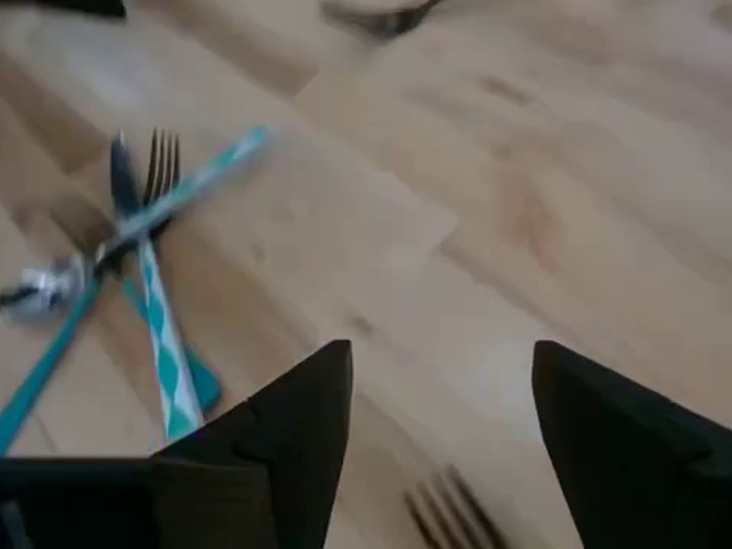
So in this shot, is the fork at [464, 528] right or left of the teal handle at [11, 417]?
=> Right.
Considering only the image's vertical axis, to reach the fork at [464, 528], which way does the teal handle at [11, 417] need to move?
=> Down.
